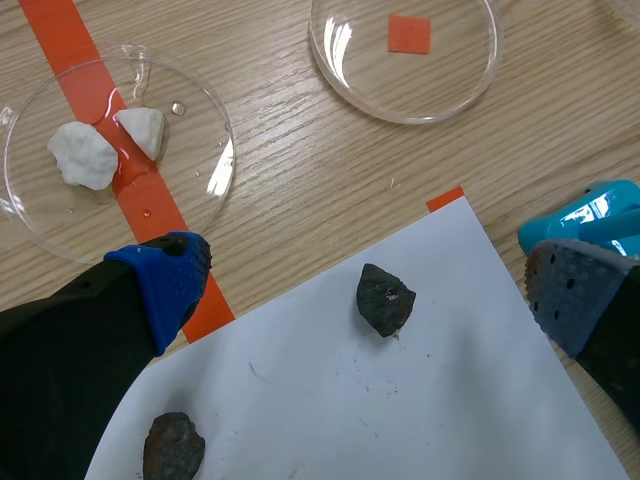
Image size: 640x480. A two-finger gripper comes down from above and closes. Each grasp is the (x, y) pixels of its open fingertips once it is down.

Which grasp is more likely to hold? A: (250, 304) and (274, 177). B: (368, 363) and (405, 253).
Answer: B

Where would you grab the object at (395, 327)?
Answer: [[347, 348], [401, 257]]

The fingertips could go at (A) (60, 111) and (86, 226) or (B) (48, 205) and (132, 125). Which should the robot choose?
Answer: A

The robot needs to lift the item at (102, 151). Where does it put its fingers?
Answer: [[46, 103], [137, 222]]

